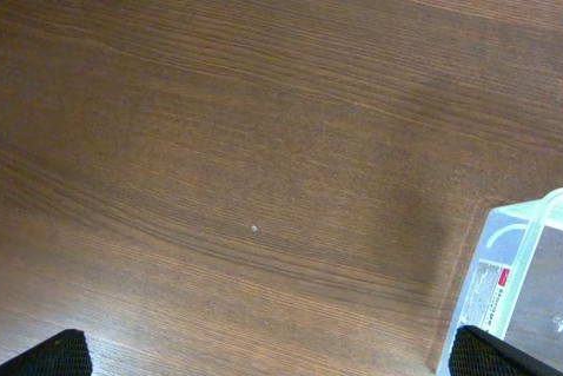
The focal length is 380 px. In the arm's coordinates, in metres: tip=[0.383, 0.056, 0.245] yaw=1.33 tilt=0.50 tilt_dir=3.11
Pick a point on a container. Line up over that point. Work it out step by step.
Container: at (556, 289)
Going straight down, the gripper lands at: (302, 258)
Gap right in the image ≈ 0.217 m
Gap up in the image ≈ -0.022 m
Image right, in the arm's axes = (cos(yaw), sin(yaw)) = (cos(1.33), sin(1.33)) = (0.238, 0.971)
Image up, in the arm's axes = (-sin(yaw), cos(yaw)) = (-0.971, 0.238)
Move = gap right * image right + gap up * image up = 0.217 * (0.238, 0.971) + (-0.022) * (-0.971, 0.238) = (0.073, 0.205) m
Target = tip + move = (0.383, 0.056) + (0.073, 0.205) = (0.456, 0.261) m
Length of the move = sqrt(0.073^2 + 0.205^2) = 0.218 m
Already lined up (within 0.02 m)? 0.218 >= 0.02, so no
